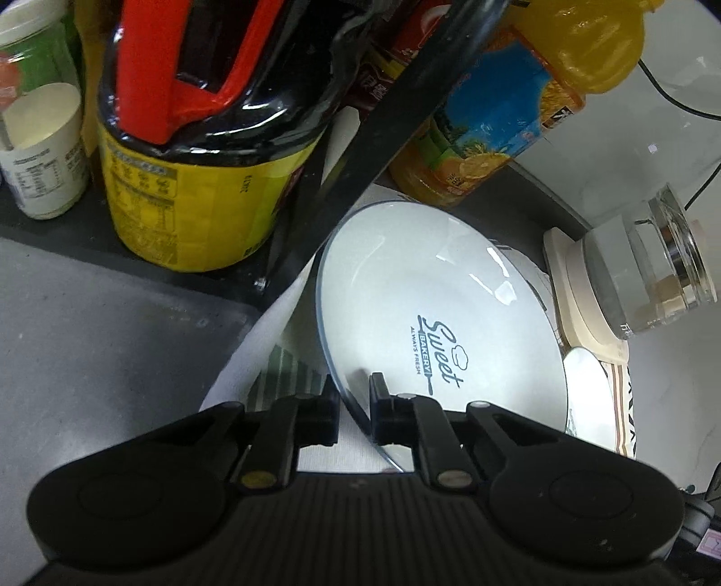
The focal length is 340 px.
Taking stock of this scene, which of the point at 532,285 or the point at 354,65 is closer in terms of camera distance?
the point at 354,65

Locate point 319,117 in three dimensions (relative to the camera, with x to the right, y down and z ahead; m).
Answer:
(-0.012, -0.059, 0.096)

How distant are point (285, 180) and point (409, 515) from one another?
0.111 m

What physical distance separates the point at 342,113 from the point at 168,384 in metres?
0.172

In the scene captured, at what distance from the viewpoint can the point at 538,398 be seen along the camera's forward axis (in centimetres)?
19.9

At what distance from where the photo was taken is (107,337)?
0.444ft

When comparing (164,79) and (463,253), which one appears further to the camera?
(463,253)

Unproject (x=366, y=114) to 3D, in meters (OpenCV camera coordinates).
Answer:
(0.006, -0.131, 0.209)

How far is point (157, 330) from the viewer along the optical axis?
0.150 m

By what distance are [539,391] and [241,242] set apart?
20.7cm

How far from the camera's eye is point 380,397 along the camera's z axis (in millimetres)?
114

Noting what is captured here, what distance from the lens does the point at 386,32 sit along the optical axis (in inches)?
6.37

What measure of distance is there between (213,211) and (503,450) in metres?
0.115

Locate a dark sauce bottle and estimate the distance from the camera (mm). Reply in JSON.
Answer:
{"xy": [198, 149], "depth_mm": 83}

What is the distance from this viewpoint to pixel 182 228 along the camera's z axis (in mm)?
112

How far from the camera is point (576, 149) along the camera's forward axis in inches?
11.22

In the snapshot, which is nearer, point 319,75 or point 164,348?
point 319,75

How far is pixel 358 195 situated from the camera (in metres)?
0.094
